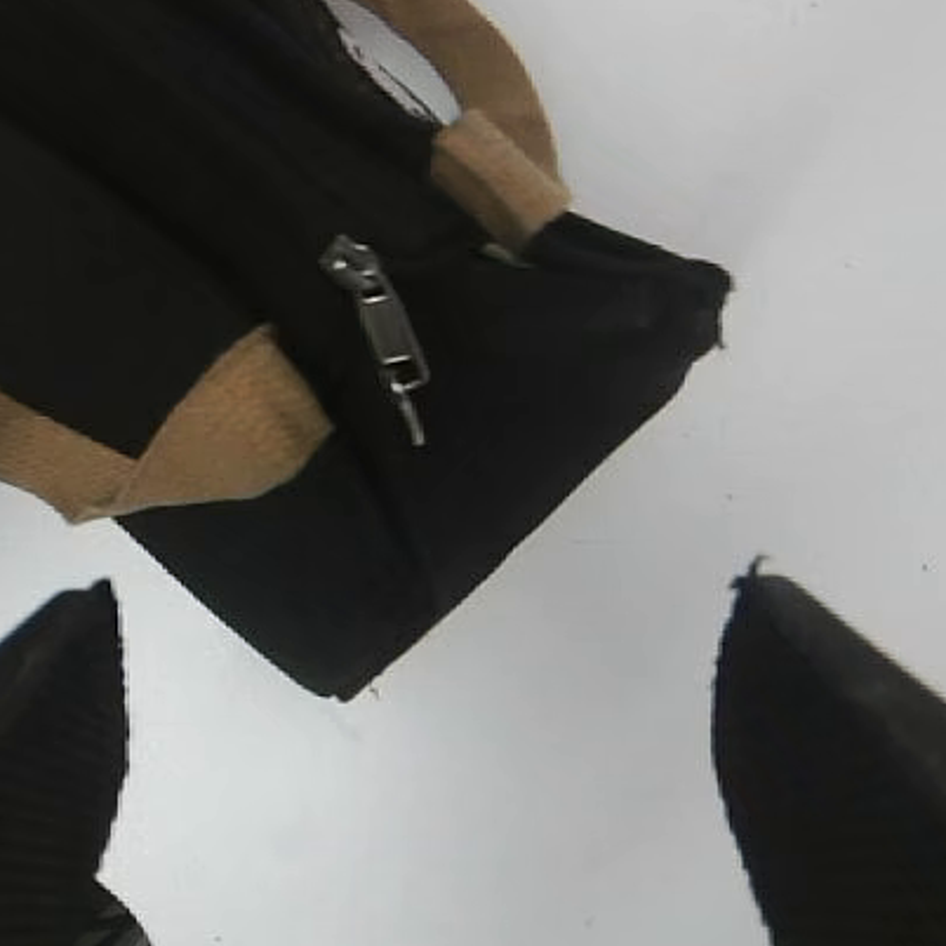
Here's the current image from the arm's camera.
How far off is the bag at pixel (x=15, y=123) from the hand's fingertips? Give it in centimetres. Number only.
17.7

Is the fingertip distance to the zipper shorter than 30 centimetres? Write 1 for yes and 0 for no.
1

